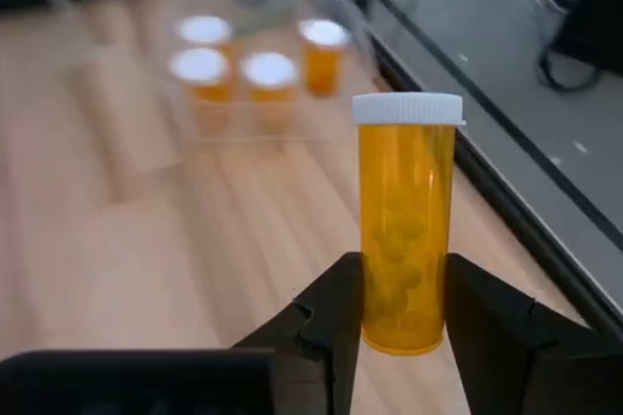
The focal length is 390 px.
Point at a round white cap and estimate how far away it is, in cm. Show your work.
Location: (205, 29)
Opposite edges: (177, 30), (231, 30)
Apparent size = 231 - 177 = 54 px
Physical size: about 5.1 cm
Depth = focal length * physical size / apparent size = 390 * 5.1 / 54 = 36.8 cm
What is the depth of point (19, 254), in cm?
31.0
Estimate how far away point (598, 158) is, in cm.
167.9
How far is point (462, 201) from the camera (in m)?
0.40
